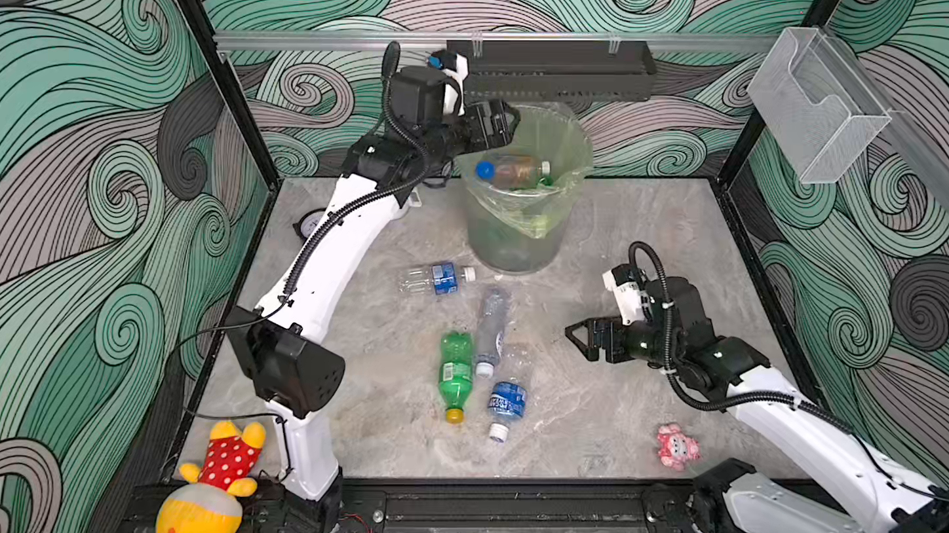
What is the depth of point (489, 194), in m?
0.844
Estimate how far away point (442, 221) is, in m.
1.154
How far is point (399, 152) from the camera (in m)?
0.542
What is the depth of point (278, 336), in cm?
53.0
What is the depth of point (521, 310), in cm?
99.5
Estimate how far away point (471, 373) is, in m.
0.867
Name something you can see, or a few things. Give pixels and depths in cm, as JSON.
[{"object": "tall clear bottle white cap", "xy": [497, 306], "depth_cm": 98.3}]
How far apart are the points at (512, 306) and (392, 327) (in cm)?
25.0
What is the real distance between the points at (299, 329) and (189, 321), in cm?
61.5
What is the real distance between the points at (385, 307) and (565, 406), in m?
0.411
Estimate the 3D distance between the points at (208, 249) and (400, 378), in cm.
48.9
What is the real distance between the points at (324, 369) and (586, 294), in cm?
64.9
